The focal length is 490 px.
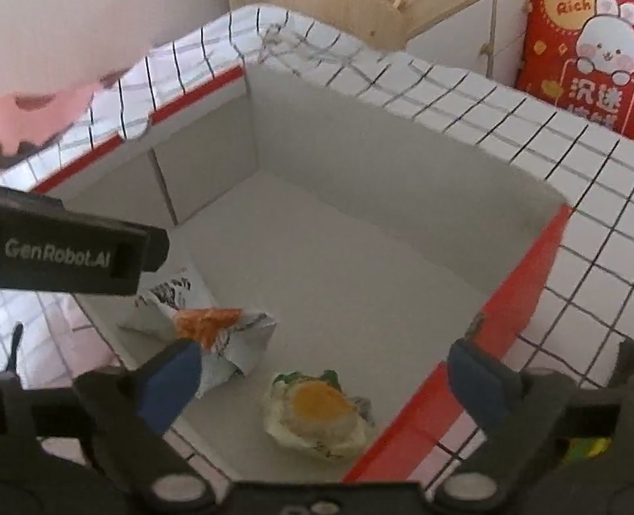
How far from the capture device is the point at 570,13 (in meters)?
0.759

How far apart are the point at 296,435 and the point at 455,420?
0.315 ft

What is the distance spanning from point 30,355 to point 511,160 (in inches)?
17.53

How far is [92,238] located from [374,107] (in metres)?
0.237

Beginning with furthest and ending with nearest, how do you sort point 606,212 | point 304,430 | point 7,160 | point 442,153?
point 7,160, point 606,212, point 442,153, point 304,430

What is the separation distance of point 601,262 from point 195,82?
1.479ft

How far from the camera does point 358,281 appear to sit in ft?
1.148

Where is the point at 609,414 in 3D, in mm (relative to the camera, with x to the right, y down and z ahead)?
(52, 29, 74)

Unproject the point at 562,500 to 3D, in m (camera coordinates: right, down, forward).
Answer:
(0.030, 0.031, 0.051)

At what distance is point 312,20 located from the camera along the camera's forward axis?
0.595 meters

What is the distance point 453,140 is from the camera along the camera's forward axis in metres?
0.280

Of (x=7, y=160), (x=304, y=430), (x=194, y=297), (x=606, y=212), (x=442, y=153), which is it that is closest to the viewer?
(x=304, y=430)

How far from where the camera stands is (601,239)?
0.351m

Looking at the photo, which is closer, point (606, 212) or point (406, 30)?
point (606, 212)

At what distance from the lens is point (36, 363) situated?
1.056 feet

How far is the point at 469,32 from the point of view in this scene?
2.275ft

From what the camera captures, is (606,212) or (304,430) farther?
(606,212)

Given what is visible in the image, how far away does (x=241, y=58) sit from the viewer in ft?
1.720

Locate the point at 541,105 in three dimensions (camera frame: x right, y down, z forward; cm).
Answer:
(24.4, -16.4, 48.0)

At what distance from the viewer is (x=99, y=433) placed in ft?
0.230

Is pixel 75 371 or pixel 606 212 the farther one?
pixel 606 212

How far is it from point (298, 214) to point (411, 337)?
146 millimetres

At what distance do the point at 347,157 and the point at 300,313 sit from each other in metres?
0.119
